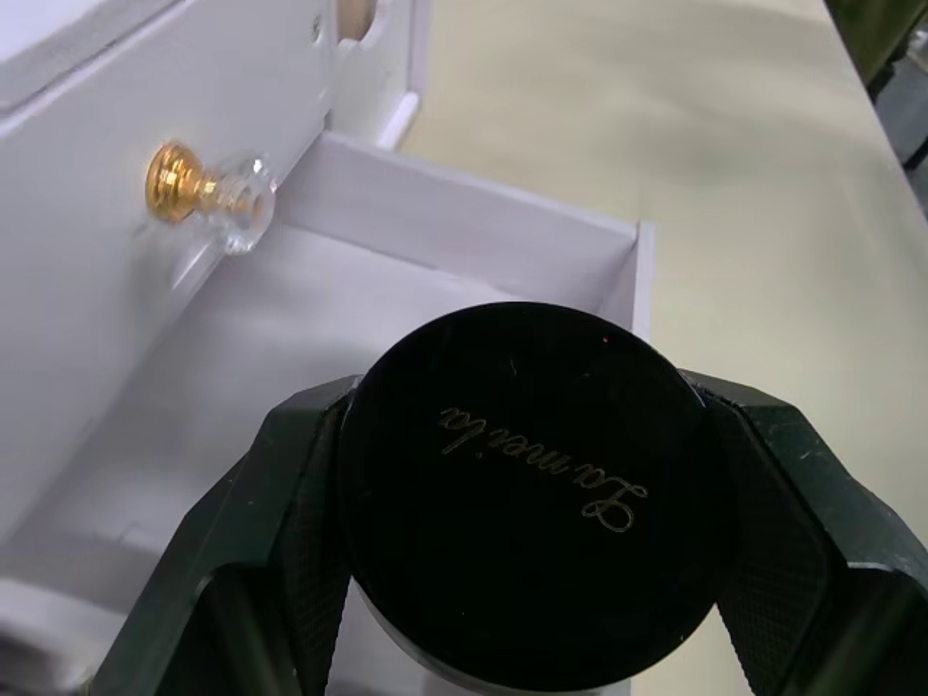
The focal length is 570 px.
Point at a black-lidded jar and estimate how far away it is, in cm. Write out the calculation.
Location: (537, 499)
Endpoints: (340, 500), (728, 493)
Apparent size = √((728 − 340)² + (500 − 493)²) = 388 px
Actual size ≈ 4.9 cm
Distance = focal length × actual size / apparent size = 570 × 4.9 / 388 = 7.2 cm
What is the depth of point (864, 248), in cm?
26.7
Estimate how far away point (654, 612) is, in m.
0.066
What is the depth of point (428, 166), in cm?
17.4
